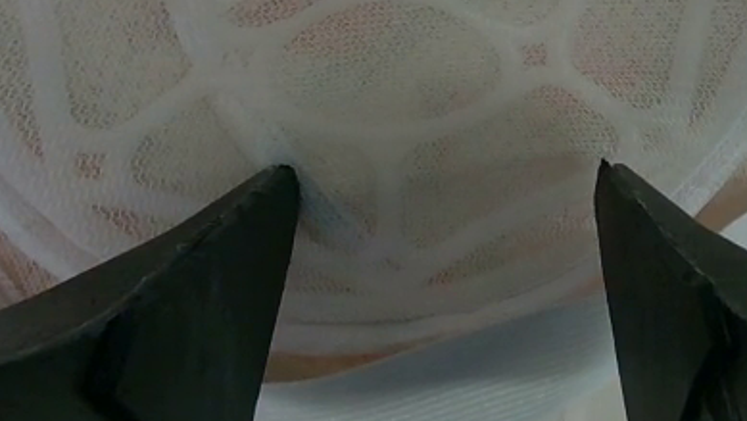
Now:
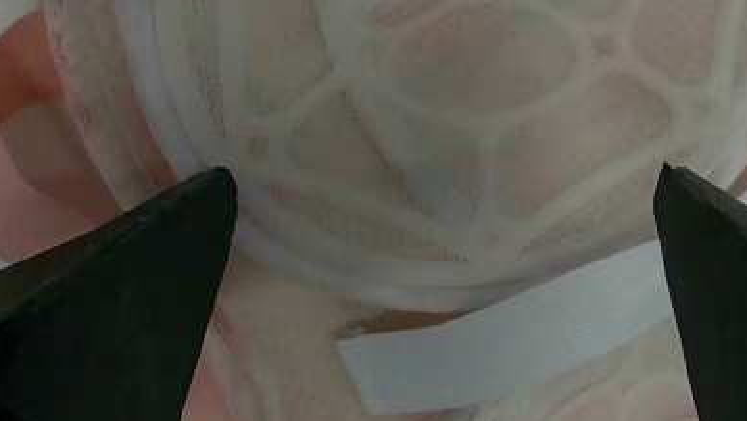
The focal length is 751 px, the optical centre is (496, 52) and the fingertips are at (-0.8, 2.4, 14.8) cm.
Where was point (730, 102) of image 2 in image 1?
[693, 128]
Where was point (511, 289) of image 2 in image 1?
[417, 331]
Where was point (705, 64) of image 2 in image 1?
[662, 82]
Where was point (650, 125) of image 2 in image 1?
[589, 150]
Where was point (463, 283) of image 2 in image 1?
[352, 318]
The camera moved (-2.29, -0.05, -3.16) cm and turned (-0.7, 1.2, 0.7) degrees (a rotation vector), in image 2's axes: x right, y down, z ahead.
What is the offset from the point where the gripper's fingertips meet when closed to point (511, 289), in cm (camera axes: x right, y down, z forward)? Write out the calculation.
Match in image 1: (417, 331)
Lens distortion: small
Corrected for the turn = (417, 331) rotated by (0.7, -1.2, -0.7) degrees = (405, 322)
Disparity in x = 405 − 511 = -106 px
Pixels from centre = 405 − 496 = -91 px
Depth = (focal length × move right − pixels from centre × move ahead) ÷ disparity = (751 × (-2.29) − (-91) × (-3.16)) ÷ (-106) = (-1719.79 − 287.56) ÷ (-106) = -2007.35 ÷ (-106) = 18.9 cm
Right of the camera = (x − centre x) × depth ÷ focal length = (511 − 496) × 18.9 ÷ 751 = 0.4 cm
Down from the camera = (y − centre y) × depth ÷ focal length = (289 − 52) × 18.9 ÷ 751 = 6.0 cm
From the fingertips = (right, down, depth) − fingertips = (0.4, 6.0, 18.9) − (-0.8, 2.4, 14.8) = (1.2, 3.6, 4.1) cm
Would the fingertips close on that exact spot? no
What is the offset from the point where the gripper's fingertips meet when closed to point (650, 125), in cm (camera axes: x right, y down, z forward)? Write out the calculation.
Match in image 1: (589, 150)
Lens distortion: small
Corrected for the turn = (589, 150) rotated by (0.7, -1.2, -0.7) degrees = (574, 139)
Disparity in x = 574 − 650 = -76 px
Pixels from centre = 574 − 496 = 78 px
Depth = (focal length × move right − pixels from centre × move ahead) ÷ disparity = (751 × (-2.29) − 78 × (-3.16)) ÷ (-76) = (-1719.79 − (-246.48)) ÷ (-76) = -1473.31 ÷ (-76) = 19.4 cm
Right of the camera = (x − centre x) × depth ÷ focal length = (650 − 496) × 19.4 ÷ 751 = 4.0 cm
Down from the camera = (y − centre y) × depth ÷ focal length = (125 − 52) × 19.4 ÷ 751 = 1.9 cm
From the fingertips = (right, down, depth) − fingertips = (4.0, 1.9, 19.4) − (-0.8, 2.4, 14.8) = (4.8, -0.5, 4.6) cm
Would the fingertips close on that exact spot? no
